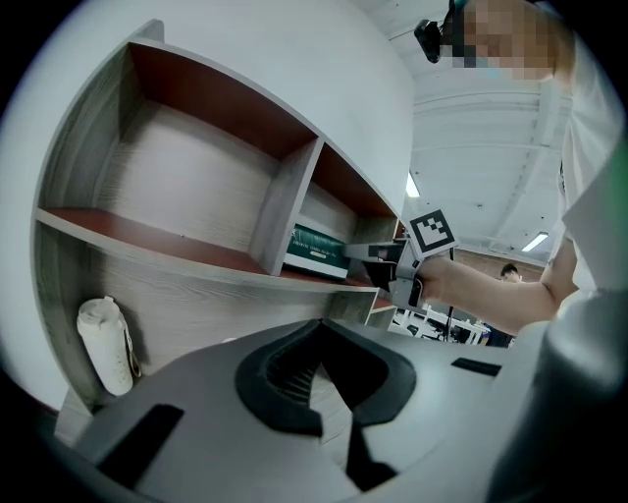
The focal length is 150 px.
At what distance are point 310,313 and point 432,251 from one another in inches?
14.54

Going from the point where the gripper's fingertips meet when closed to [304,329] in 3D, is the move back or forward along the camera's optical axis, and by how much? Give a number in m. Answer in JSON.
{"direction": "back", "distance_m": 0.020}

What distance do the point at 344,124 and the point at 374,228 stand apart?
33.7 cm

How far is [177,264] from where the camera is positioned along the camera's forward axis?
0.375 feet

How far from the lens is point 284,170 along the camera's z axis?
251 millimetres

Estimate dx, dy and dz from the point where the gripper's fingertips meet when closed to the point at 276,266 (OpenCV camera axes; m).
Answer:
(-0.058, -0.031, 0.079)

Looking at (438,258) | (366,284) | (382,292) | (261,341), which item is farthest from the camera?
(382,292)

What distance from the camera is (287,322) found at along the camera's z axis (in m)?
0.387

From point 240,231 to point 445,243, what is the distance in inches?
13.66

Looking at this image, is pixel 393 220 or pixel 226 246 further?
pixel 393 220

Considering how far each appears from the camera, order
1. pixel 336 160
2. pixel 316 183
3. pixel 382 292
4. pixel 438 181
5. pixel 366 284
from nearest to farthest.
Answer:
pixel 336 160
pixel 316 183
pixel 366 284
pixel 382 292
pixel 438 181

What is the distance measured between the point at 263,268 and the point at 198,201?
17.6 cm

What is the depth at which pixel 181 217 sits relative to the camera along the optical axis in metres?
0.206

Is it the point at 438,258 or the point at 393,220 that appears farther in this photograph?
the point at 393,220

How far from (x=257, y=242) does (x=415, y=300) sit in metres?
0.282

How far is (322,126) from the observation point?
1.059 ft

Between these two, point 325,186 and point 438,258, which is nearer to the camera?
point 438,258

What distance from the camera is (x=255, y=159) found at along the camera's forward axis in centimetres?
26.3

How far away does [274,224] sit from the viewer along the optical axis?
21.8cm

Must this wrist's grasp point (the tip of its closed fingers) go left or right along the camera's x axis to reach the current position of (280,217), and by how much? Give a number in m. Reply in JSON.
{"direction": "left", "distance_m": 0.058}

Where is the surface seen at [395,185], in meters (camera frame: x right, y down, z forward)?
(0.395, -0.315, 0.638)

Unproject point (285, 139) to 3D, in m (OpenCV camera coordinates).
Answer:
(-0.050, -0.185, 0.212)

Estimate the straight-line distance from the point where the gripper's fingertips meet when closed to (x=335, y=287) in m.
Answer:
0.155

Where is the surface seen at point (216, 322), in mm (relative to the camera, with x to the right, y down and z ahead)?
(-214, 159, 268)

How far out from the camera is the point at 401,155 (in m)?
0.658

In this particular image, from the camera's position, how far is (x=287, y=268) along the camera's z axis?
24.8cm

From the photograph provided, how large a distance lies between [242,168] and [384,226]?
39.2 centimetres
